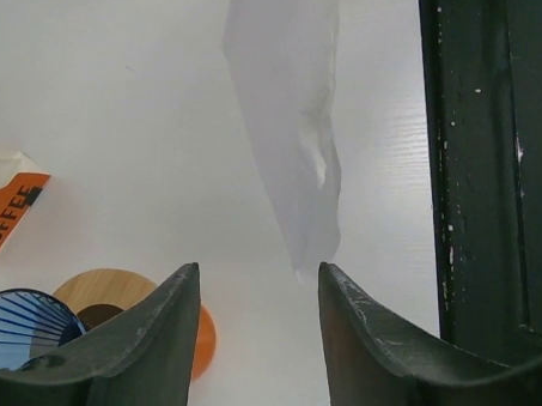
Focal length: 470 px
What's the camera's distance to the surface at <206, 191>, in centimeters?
47.4
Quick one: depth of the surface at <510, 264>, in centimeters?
39.7
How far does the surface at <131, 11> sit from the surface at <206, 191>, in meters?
0.237
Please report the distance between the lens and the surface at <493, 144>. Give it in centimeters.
42.0
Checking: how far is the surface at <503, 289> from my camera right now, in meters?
0.394
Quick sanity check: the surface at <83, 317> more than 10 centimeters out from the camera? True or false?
True
